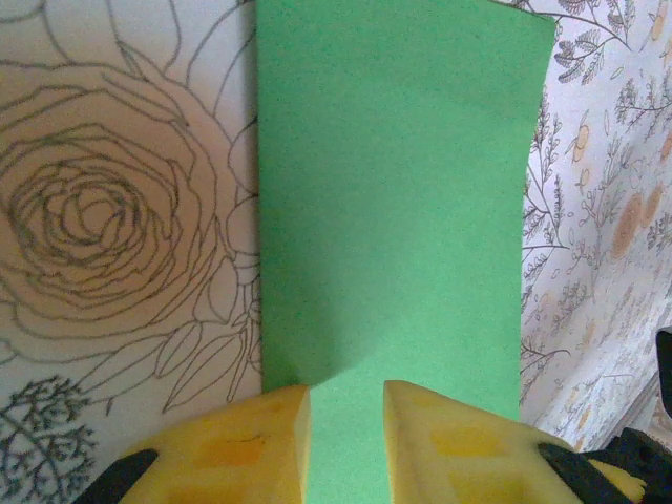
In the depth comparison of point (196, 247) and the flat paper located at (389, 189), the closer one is point (196, 247).
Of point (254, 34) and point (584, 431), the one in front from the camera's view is point (254, 34).
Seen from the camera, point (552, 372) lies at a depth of two hundred nineteen millimetres.
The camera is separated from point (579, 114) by one hundred forty-five millimetres.
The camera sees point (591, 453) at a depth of one hundred eighty-three millimetres.
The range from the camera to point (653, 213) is two hundred sixty millimetres.
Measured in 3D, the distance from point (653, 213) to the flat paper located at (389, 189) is two hundred fifty-five millimetres.
